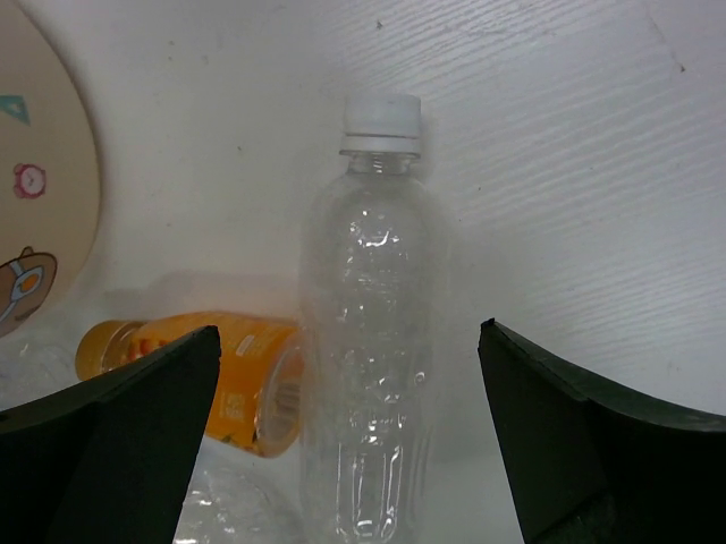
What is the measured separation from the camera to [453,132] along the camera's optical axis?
0.199 meters

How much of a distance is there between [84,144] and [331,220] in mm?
133

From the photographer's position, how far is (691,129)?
18.0cm

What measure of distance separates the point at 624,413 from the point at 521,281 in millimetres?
143

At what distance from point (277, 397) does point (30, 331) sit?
0.190 meters

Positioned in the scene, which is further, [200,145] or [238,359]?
[200,145]

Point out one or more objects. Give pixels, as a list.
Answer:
- clear bottle (369, 340)

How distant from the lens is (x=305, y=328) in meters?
0.242

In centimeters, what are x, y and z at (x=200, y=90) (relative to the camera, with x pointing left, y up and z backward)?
(8.1, 9.0, -21.7)

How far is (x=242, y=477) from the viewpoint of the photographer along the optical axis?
0.921ft

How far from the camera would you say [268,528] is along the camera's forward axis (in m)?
0.289

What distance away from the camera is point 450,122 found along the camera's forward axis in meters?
0.198

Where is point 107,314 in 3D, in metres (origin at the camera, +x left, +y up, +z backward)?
(0.155, -0.024, -0.267)

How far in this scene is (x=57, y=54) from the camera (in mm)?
227

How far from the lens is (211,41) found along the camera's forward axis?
0.688 ft

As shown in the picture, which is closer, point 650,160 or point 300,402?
point 650,160

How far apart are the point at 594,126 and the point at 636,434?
162 mm

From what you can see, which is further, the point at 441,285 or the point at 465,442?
the point at 465,442
